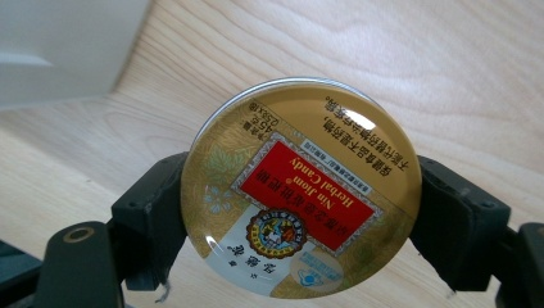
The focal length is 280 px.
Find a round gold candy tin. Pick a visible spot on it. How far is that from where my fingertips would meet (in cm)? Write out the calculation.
Where the fingertips would meet: pixel (293, 170), depth ≈ 11.2 cm
Round gold candy tin: pixel (300, 180), depth ≈ 7.4 cm
Ahead = object depth − fingertip depth = 7.4 − 11.2 = -3.8 cm
Right of the fingertips ≈ -0.1 cm
Down from the fingertips ≈ 0.1 cm
Total distance = √(ahead² + right² + down²) = √((-3.8)² + (-0.1)² + 0.1²) = 3.8 cm
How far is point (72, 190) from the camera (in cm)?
18.9
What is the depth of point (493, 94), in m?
0.167
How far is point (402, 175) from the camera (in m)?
0.074
